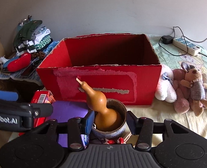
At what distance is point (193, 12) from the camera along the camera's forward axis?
40.1 cm

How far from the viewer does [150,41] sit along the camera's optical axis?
0.56 metres

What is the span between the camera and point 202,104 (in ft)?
0.61

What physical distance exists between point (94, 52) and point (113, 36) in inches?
3.55

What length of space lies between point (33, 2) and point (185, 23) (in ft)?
3.71

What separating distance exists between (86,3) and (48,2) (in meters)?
0.34

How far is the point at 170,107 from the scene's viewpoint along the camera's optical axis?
253 mm

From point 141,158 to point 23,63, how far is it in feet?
2.37

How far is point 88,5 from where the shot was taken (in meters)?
0.60

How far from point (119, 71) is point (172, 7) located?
580mm

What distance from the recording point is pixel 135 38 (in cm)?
33.3

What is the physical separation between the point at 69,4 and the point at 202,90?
0.84 meters

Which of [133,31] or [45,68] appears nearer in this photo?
[45,68]

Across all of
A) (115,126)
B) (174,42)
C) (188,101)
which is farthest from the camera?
(174,42)

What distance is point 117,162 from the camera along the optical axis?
0.04 m

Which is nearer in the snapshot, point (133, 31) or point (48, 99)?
point (48, 99)

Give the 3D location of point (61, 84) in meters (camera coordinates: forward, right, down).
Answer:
(0.256, -0.097, 0.001)

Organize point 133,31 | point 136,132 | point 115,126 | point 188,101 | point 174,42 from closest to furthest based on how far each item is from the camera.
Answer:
point 136,132 → point 115,126 → point 188,101 → point 174,42 → point 133,31

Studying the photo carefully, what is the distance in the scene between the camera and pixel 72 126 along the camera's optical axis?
3.10 inches

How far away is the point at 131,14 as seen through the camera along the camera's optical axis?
1.860ft

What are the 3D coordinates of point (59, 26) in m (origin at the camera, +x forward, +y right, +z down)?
(0.760, -0.341, -0.442)

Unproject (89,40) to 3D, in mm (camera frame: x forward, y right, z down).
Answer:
(365, -47, -146)

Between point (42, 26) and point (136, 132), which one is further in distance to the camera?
point (42, 26)
